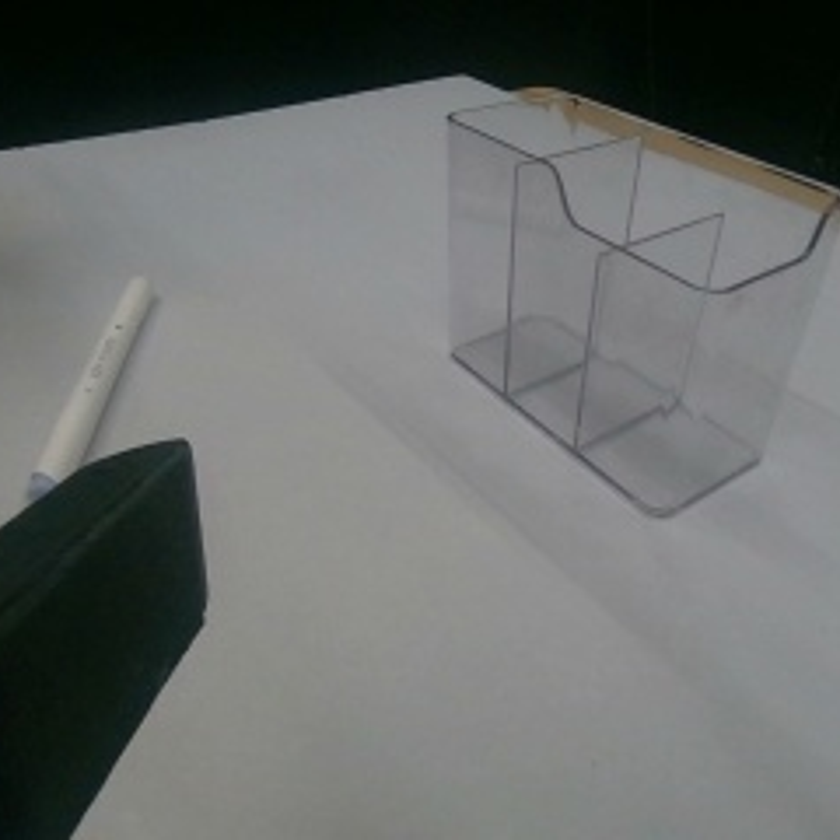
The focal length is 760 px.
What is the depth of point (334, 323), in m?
0.35
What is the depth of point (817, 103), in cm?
159.2
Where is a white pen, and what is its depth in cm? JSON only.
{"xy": [82, 411], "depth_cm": 28.0}
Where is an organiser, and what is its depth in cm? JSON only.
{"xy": [638, 316], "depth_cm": 22.3}
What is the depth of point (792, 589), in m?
0.23
